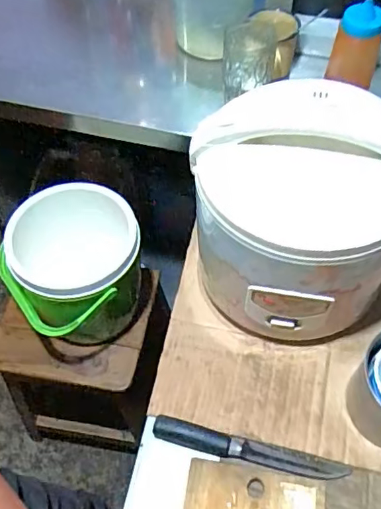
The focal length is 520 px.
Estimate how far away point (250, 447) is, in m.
0.610
